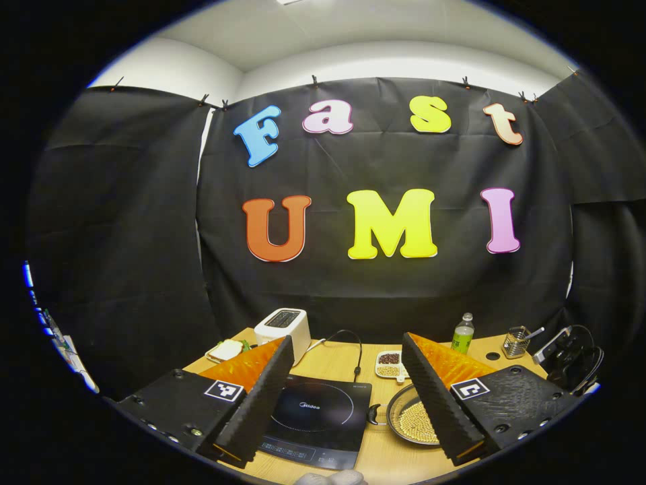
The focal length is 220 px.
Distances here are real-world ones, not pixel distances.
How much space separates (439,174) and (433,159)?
0.074 metres

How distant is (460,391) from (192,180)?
1.117 metres

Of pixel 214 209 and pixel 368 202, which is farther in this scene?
pixel 214 209

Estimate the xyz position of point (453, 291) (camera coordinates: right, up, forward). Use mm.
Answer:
(483, -210, 681)

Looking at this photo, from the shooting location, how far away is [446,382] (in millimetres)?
67

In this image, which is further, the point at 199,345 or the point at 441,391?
the point at 199,345

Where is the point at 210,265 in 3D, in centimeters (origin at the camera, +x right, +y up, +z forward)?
(-53.0, -11.6, 91.2)

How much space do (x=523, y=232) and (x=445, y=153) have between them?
0.484 m

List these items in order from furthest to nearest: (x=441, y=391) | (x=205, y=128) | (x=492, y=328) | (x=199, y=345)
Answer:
1. (x=205, y=128)
2. (x=199, y=345)
3. (x=492, y=328)
4. (x=441, y=391)

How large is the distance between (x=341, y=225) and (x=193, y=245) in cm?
66.9

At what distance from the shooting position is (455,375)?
7.0 centimetres

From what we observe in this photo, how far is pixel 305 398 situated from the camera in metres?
0.368

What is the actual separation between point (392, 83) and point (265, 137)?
65.1 cm

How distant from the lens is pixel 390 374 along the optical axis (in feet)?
1.534

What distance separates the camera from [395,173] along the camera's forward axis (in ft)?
2.404

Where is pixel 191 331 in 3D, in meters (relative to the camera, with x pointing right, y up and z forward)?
(-0.613, -0.445, 0.766)

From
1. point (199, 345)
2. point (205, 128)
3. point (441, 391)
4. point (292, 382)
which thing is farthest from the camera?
point (205, 128)

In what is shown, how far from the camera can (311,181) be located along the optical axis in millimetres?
811

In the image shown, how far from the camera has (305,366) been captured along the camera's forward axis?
56.3 centimetres

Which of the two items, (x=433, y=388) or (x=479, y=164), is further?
(x=479, y=164)

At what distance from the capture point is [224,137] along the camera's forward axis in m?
0.909

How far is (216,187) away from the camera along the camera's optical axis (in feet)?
2.980

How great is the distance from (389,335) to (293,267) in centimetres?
48.8
